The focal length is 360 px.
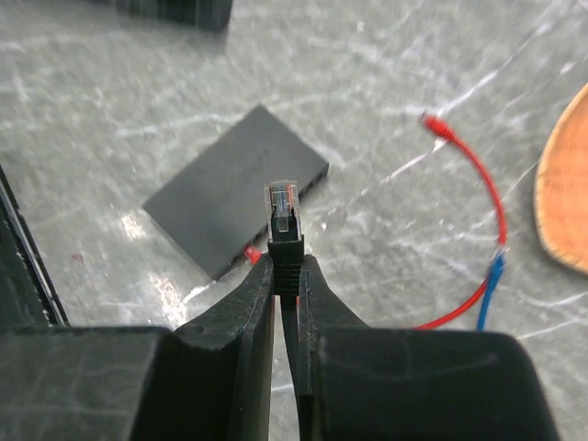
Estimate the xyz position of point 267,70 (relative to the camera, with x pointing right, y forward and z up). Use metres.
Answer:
(-0.038, 0.419, 0.172)

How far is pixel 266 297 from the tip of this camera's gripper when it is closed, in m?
0.051

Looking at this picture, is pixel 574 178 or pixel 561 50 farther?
pixel 561 50

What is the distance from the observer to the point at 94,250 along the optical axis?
35.5cm

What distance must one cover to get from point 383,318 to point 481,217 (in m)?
0.149

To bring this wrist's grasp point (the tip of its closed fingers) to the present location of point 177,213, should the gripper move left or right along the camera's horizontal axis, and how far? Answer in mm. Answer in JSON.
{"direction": "left", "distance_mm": 111}

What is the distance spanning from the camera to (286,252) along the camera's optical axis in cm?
13.2

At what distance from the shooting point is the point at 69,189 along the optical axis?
0.373 meters

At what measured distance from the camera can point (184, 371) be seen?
3.7 cm

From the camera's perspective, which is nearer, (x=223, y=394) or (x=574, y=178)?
(x=223, y=394)

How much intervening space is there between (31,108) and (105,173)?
0.396 ft

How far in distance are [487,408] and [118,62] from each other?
492 mm

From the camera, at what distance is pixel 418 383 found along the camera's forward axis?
0.031 m

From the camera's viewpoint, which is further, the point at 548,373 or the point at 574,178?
the point at 574,178

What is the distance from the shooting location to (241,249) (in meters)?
0.335

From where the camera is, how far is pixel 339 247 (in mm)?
362

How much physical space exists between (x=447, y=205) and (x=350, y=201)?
0.103m

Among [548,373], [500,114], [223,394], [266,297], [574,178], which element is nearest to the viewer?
[223,394]

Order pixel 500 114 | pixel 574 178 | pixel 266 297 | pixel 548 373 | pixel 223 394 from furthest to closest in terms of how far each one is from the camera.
pixel 500 114, pixel 574 178, pixel 548 373, pixel 266 297, pixel 223 394

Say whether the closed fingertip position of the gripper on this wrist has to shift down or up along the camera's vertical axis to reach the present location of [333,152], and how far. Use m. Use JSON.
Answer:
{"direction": "up", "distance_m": 0.089}

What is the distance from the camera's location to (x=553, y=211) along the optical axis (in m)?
0.354

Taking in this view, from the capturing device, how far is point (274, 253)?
0.133m

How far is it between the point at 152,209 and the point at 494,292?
1.120 ft

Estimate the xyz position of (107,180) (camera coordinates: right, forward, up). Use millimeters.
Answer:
(-202, 376, 40)

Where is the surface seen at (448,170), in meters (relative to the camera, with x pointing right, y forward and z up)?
(0.159, 0.389, 0.052)

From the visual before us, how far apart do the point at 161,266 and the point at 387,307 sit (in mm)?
223

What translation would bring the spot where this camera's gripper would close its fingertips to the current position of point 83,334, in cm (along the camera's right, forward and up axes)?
(-1.5, -11.5, 0.7)
